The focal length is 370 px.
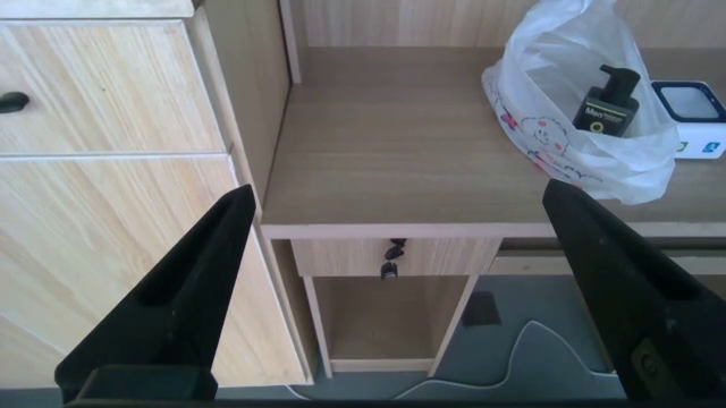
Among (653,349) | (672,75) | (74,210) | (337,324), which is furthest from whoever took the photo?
(337,324)

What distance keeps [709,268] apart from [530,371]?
1.926ft

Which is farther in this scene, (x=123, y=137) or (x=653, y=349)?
(x=123, y=137)

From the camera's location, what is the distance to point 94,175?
1.314ft

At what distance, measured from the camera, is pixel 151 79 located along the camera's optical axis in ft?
1.043

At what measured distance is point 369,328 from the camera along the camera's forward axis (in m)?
0.983

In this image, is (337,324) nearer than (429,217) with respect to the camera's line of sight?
No

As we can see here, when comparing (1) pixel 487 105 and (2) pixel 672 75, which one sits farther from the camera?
(2) pixel 672 75

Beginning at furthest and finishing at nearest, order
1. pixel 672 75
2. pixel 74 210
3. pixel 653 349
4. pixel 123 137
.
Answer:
pixel 672 75
pixel 74 210
pixel 123 137
pixel 653 349

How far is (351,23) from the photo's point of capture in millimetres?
720

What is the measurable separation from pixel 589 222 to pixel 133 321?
115 mm

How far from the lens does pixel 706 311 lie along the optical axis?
0.242ft

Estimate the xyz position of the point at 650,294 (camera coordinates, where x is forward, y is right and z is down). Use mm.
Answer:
(79, 62, 17)

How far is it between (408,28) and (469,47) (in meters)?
0.130

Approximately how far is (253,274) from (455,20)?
60.1 cm

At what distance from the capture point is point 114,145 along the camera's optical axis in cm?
37.3

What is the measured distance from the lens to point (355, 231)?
0.473m

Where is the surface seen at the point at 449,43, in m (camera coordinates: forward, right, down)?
(0.747, 0.180, -0.348)

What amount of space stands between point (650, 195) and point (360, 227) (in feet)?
1.171

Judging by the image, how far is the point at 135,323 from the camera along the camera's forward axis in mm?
75

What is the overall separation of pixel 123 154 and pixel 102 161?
2.6cm

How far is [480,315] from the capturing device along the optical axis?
1.126m

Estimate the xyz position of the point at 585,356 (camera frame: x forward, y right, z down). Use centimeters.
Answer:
(105.7, 64.1, 40.2)
